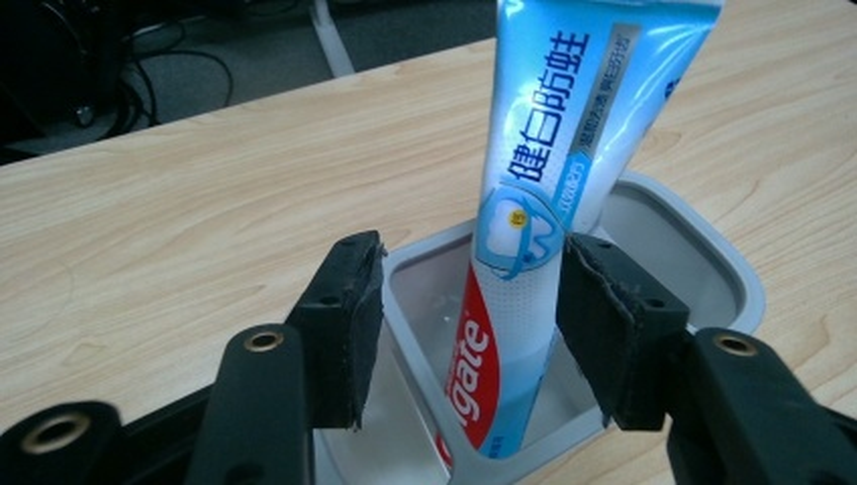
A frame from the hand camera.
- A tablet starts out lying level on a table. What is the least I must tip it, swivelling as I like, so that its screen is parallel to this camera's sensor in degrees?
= 33
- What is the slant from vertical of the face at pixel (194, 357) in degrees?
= 90
